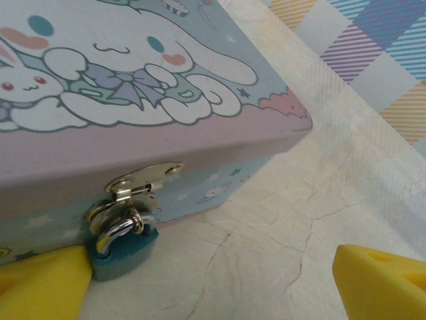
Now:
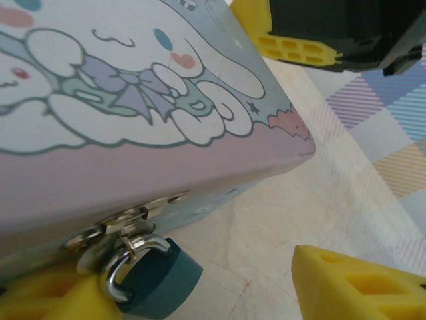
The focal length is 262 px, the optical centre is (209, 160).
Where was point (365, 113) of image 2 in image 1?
[363, 62]
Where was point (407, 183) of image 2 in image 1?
[420, 126]
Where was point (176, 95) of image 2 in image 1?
moved
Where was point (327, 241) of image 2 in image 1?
[322, 190]
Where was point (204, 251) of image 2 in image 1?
hidden
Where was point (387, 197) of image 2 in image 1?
[397, 142]
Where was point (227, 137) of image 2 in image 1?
moved
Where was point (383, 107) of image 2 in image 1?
[381, 51]
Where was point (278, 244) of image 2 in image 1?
[263, 196]
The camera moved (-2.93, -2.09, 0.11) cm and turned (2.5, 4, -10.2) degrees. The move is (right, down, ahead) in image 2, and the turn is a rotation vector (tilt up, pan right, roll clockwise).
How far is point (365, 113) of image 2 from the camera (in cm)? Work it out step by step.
In image 1: (363, 62)
Lens distortion: small
With the camera's turn undone = (363, 62) rotated by (-2.5, -4, 10.2) degrees = (351, 104)
Shift in x = 351 - 365 = -14 px
Pixels from centre = 351 - 209 = 142 px
Depth = (focal length * move right - pixels from centre * move ahead) / shift = (262 * (-2.93) - 142 * 0.11) / (-14) = (-767.66 - 15.62) / (-14) = -783.28 / (-14) = 55.9 cm
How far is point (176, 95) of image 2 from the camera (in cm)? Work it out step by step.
In image 1: it moved, so can't triangulate
Estimated depth ≈ 6.7 cm
